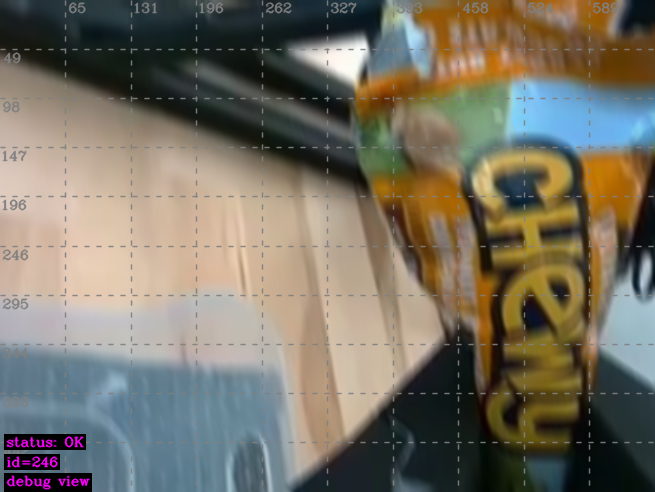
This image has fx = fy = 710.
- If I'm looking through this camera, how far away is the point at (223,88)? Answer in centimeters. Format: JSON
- {"answer_cm": 39.5}
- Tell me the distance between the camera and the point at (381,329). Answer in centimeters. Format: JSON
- {"answer_cm": 40.3}
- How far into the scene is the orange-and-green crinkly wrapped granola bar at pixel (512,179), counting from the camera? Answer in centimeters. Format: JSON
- {"answer_cm": 7.2}
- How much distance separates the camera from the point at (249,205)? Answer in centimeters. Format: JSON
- {"answer_cm": 38.7}
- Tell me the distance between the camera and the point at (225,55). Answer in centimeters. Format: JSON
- {"answer_cm": 35.0}
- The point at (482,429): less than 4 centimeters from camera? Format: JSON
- {"answer": false}
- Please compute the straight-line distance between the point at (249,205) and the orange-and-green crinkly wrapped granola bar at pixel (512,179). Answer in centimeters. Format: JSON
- {"answer_cm": 32.1}
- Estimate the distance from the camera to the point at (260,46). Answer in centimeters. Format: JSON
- {"answer_cm": 34.9}
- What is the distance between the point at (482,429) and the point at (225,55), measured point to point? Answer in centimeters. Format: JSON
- {"answer_cm": 30.3}
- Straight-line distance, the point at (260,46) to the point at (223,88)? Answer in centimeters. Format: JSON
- {"answer_cm": 5.3}
